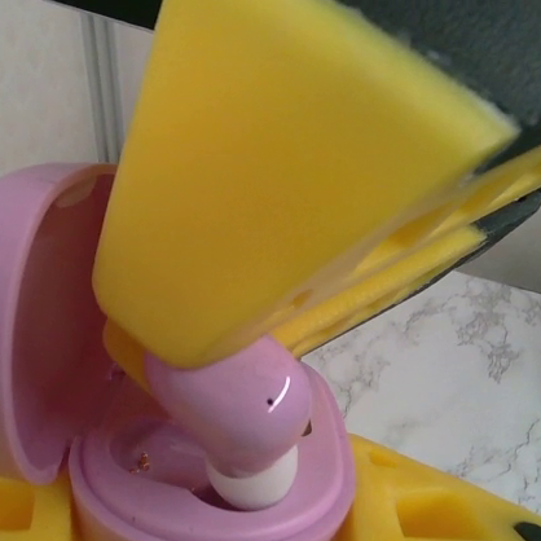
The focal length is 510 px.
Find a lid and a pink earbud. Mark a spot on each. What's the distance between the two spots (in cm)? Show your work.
Lid: pixel (22, 361), depth ≈ 6.7 cm
Pink earbud: pixel (243, 405), depth ≈ 5.3 cm
Offset across the image ≈ 2.9 cm
Depth offset = 6.7 - 5.3 = 1.4 cm
Straight-line distance = √(offset across the image² + depth offset²) = √(2.9² + 1.4²) = 3.2 cm
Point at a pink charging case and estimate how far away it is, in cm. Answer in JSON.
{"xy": [36, 403], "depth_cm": 7.1}
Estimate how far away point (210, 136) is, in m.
0.04
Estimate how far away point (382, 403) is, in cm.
47.2
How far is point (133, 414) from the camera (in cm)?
7.9
